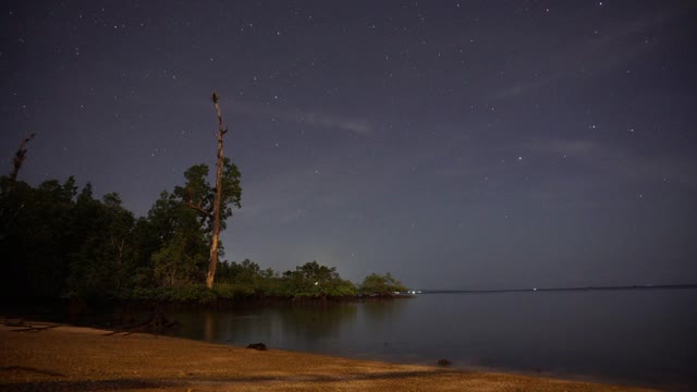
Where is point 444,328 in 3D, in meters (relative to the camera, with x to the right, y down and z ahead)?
(8.25, 11.33, 34.59)

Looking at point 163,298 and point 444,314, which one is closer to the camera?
point 163,298

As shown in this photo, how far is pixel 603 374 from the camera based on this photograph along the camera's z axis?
1593 cm

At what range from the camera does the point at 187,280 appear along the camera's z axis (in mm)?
42750

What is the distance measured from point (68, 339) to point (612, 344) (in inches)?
1082

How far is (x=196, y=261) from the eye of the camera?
43.1m

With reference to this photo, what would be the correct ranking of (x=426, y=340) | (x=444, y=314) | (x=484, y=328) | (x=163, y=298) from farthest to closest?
(x=444, y=314) → (x=163, y=298) → (x=484, y=328) → (x=426, y=340)

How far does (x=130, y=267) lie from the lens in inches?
1641

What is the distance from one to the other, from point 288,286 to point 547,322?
1429 inches

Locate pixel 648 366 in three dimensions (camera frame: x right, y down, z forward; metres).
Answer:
(13.05, 7.41, 17.58)

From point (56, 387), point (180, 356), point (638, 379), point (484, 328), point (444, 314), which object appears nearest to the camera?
point (56, 387)

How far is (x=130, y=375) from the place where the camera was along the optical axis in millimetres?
8445

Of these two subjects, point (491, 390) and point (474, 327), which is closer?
point (491, 390)

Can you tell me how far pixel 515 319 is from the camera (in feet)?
143

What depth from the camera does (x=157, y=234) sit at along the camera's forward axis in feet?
150

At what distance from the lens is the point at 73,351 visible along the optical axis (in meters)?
11.3

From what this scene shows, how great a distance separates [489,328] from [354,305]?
36182 millimetres

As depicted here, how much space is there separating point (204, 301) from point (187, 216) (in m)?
9.64

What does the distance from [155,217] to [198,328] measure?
906 inches

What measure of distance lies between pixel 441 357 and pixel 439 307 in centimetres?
5876

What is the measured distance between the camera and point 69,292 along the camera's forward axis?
37406 millimetres

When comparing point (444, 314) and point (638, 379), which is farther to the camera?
point (444, 314)

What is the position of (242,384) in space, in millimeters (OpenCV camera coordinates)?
(-2174, 3869, 8273)
